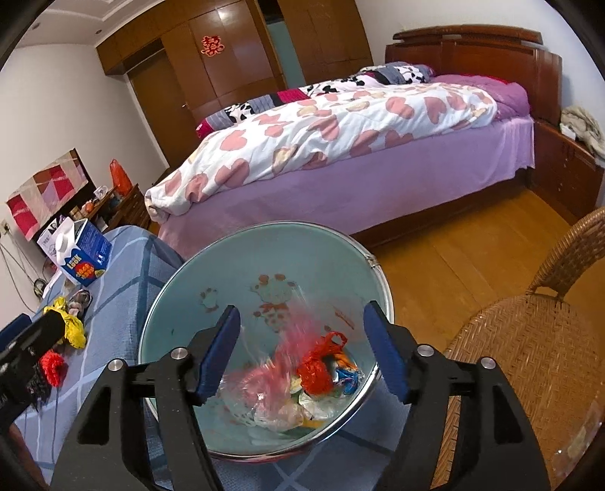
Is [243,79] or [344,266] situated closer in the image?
[344,266]

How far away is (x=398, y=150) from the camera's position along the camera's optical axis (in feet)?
2.23

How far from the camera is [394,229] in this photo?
93.6 cm

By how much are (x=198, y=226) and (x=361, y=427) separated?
73.1 centimetres

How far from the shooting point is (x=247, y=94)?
258.6 centimetres

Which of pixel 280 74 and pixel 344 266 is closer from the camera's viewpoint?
pixel 344 266

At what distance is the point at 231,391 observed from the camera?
0.26 m

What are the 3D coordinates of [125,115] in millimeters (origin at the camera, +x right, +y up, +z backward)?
(-2600, 1991, -2335)

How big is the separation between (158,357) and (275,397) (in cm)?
15.6

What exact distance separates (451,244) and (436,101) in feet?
1.94

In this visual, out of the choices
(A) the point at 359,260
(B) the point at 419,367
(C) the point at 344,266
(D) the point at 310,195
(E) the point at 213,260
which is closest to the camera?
(B) the point at 419,367

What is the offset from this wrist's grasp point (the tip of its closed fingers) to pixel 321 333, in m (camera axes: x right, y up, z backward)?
(0.031, -0.087, -0.191)

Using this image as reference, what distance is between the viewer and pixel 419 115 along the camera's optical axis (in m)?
0.62

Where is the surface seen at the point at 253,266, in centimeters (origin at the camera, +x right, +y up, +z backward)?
(-5.4, -2.2, -27.4)

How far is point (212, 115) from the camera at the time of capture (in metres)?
1.36

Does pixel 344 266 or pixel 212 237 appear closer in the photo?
pixel 344 266

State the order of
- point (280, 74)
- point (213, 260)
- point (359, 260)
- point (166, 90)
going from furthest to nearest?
point (166, 90) → point (280, 74) → point (213, 260) → point (359, 260)

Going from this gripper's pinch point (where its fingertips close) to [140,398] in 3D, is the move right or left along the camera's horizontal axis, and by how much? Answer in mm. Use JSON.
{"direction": "left", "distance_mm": 60}

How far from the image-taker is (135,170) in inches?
99.86

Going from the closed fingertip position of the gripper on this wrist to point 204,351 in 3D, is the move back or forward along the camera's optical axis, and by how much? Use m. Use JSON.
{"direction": "back", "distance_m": 0.054}

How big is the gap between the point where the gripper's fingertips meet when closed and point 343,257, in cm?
8.6

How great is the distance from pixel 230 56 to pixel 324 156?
2.86m

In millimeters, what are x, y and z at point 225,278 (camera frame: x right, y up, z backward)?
(-87, -36, -268)

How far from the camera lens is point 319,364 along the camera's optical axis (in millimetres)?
279

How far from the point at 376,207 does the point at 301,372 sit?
66.8cm

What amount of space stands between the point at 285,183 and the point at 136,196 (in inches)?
75.04

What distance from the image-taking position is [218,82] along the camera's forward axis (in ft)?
7.83
